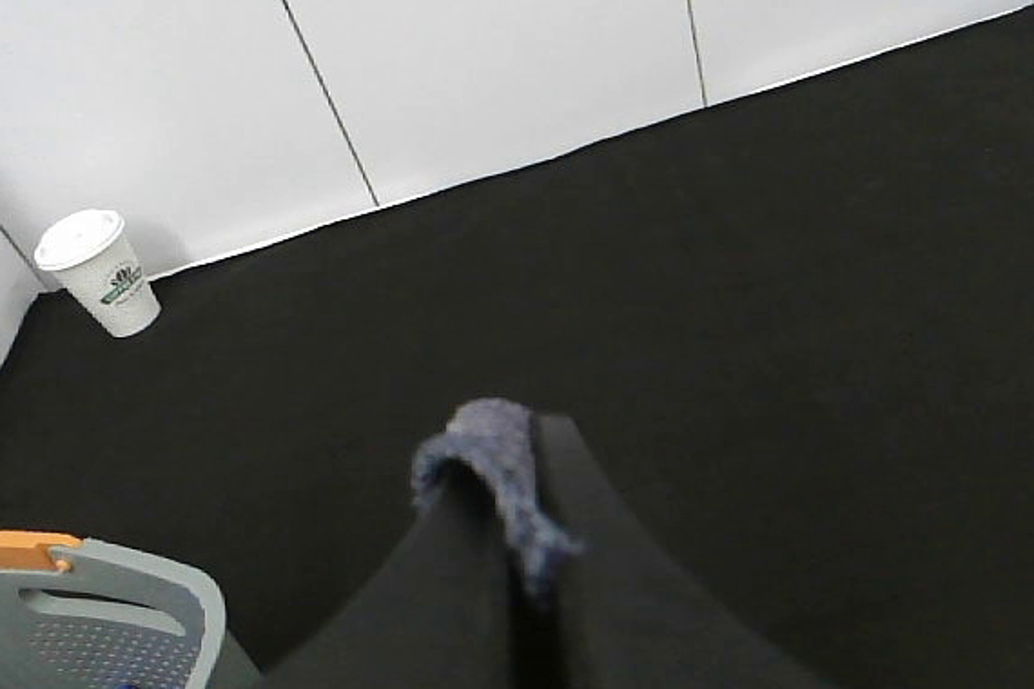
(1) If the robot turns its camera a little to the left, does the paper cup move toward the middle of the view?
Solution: Yes.
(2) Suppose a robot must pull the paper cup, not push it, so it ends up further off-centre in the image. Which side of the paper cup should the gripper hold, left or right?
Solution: Left.
